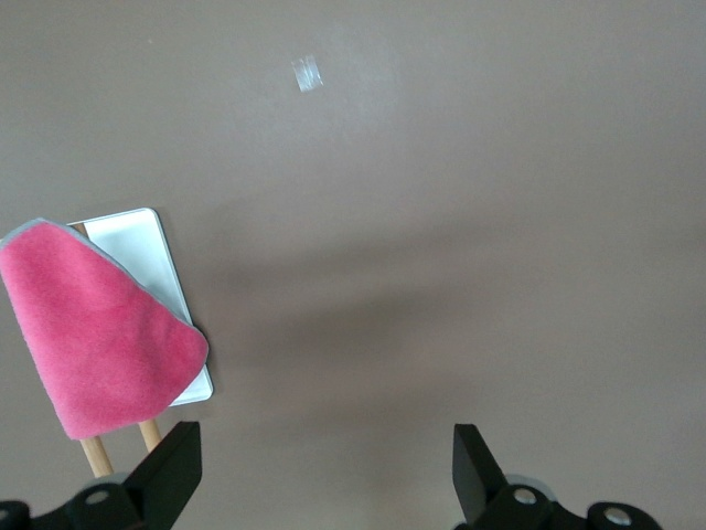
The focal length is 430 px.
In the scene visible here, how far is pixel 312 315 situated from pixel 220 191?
0.576ft

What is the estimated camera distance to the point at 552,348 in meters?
0.53

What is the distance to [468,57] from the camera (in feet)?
1.46

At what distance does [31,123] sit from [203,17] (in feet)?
0.71

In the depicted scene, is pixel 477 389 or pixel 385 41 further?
pixel 477 389

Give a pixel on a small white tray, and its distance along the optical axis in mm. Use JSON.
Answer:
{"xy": [138, 248], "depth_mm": 479}

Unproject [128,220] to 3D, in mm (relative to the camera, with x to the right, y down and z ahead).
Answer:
(-253, -55, 471)

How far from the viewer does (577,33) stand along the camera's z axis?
1.445 ft

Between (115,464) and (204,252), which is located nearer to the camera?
(204,252)

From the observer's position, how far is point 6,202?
470mm

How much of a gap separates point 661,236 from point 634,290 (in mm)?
69

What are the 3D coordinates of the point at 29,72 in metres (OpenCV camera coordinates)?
(-0.338, -0.204, 0.439)

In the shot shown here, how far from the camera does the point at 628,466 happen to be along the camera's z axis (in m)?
0.57

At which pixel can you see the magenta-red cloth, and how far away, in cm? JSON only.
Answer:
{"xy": [94, 343], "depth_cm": 38.3}

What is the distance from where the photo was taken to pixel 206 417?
540mm

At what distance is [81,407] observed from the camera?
383mm

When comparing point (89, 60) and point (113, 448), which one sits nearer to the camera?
point (89, 60)

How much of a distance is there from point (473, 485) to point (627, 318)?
19.48 inches

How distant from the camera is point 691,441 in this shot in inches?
22.10
